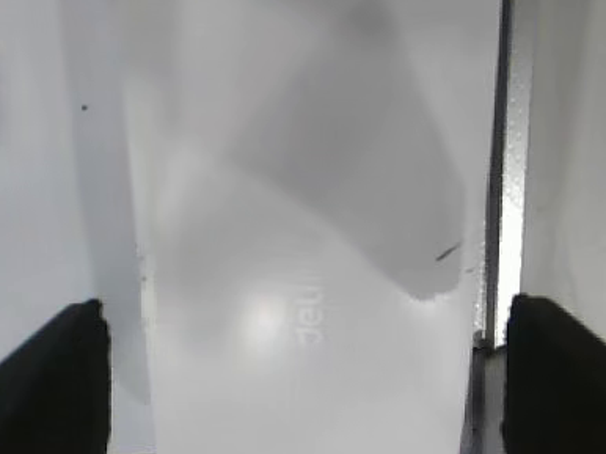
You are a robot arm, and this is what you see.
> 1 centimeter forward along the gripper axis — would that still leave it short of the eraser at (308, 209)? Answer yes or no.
Yes.
